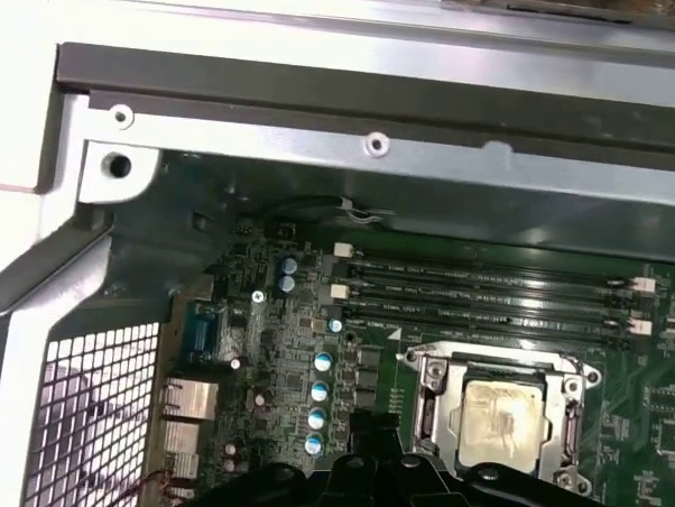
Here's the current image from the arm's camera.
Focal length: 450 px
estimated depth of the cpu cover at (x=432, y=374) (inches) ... 8.7
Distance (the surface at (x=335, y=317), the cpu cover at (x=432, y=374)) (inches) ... 2.2
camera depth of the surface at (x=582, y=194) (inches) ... 3.3
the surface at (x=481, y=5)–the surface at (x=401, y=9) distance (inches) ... 1.9
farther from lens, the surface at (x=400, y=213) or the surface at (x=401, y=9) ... surface at (x=401, y=9)
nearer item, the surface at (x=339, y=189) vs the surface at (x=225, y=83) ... surface at (x=225, y=83)
